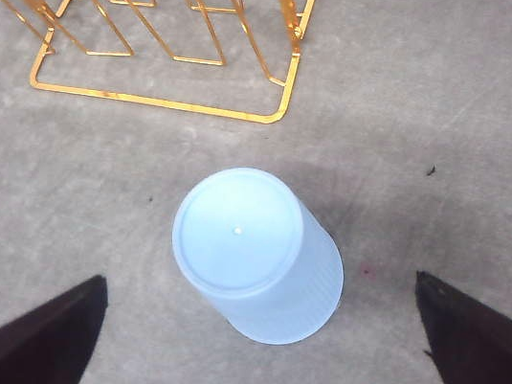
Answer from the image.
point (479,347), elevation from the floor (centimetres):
18.3
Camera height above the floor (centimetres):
27.7
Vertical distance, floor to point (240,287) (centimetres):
10.7
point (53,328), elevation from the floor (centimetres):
19.7
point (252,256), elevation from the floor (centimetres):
10.6
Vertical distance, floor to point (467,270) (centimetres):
0.0
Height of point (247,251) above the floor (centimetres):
10.6
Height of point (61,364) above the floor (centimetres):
19.1
